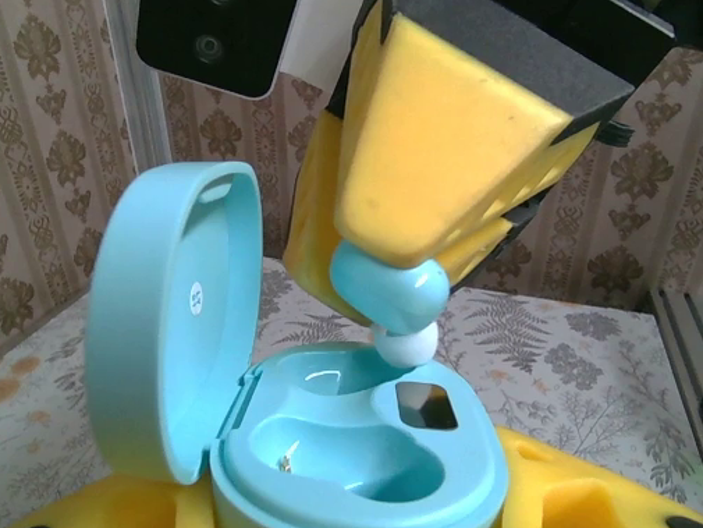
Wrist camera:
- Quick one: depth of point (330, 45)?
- About 16.9 cm
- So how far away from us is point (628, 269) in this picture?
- About 70.9 cm
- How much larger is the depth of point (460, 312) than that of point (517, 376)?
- About 10.3 cm
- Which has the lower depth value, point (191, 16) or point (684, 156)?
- Point (191, 16)
